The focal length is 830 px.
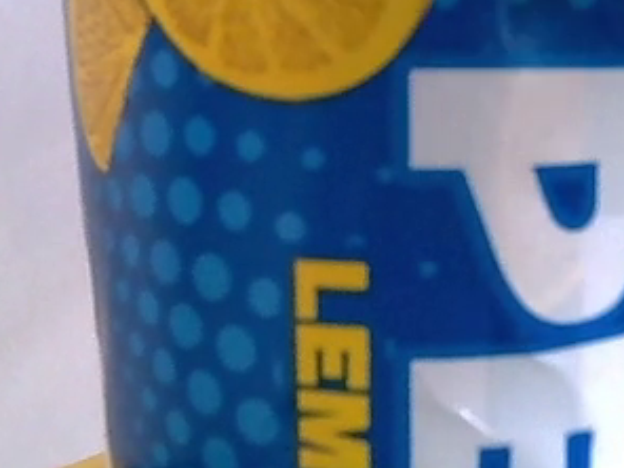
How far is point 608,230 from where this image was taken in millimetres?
50

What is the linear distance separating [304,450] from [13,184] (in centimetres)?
28.0

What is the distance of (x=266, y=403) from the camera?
2.09 inches

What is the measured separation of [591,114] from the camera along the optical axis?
0.160 ft

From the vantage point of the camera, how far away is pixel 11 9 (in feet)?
1.18

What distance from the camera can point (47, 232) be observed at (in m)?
0.30

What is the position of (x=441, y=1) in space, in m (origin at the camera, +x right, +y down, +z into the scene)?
(0.008, -0.014, 0.047)

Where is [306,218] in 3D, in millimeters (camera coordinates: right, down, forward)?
(0, -1, 50)

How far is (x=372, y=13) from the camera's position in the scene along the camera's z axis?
0.05 meters

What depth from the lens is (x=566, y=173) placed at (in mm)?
49

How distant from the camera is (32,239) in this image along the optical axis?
29.8 cm

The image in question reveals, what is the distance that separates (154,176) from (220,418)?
1.6 cm

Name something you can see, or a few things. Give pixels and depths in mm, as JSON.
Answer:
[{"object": "lemon bottle", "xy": [420, 226], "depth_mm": 49}]
